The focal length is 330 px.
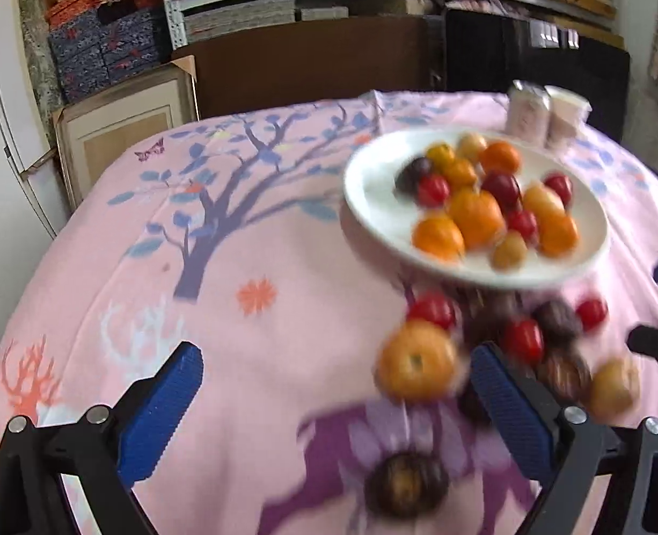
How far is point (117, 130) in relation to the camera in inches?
37.59

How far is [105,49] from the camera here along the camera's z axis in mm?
860

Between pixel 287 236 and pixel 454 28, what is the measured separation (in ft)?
3.37

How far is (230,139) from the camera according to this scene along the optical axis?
1.498ft

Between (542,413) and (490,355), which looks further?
(490,355)

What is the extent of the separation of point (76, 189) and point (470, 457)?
58.24 inches

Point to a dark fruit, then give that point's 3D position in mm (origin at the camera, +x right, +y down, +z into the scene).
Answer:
[404, 486], at (34, 101, 125)

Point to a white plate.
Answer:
(373, 217)

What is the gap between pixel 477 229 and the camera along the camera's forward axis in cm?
22.7

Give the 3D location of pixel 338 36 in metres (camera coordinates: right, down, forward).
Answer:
(0.029, -0.768, 0.909)

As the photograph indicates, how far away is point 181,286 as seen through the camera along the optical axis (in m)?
0.25

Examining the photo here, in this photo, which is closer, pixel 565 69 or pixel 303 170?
pixel 303 170

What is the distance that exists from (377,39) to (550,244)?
1.02 m

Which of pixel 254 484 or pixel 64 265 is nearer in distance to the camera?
pixel 254 484

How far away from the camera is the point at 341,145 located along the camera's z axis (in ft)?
1.38

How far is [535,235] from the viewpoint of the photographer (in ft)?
0.77

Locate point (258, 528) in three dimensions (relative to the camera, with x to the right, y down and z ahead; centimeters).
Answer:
(-3.7, 13.5, 12.8)

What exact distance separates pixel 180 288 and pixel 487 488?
0.847 feet

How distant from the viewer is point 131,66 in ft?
3.08
